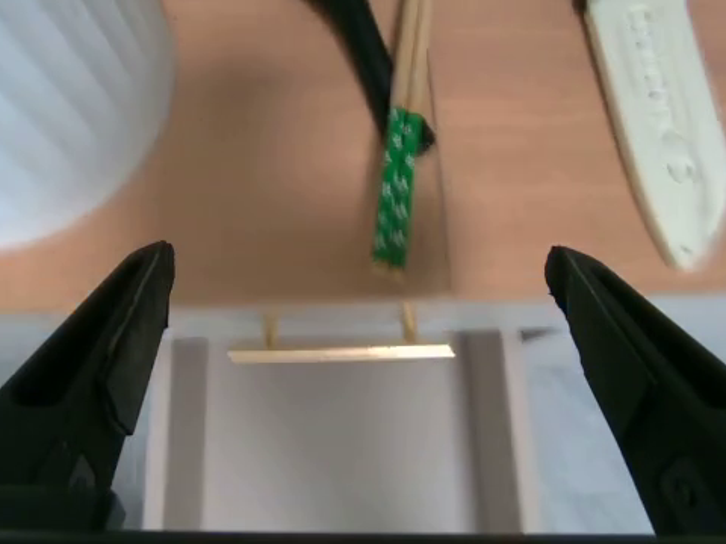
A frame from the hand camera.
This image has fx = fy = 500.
Quick one: depth of the white utensil at (663, 121)?
(A) 0.438 metres
(B) 0.135 metres
(C) 0.789 metres
(D) 0.243 metres
Answer: D
What's the depth of pixel (212, 377) in this frame?
(A) 0.924 metres
(B) 0.568 metres
Answer: B
What's the depth of pixel (46, 222) in this frame?
(A) 0.380 metres
(B) 0.218 metres
Answer: B
Find the depth of pixel (330, 383).
(A) 0.150 metres
(B) 0.293 metres
(C) 0.572 metres
(D) 0.077 metres
Answer: C
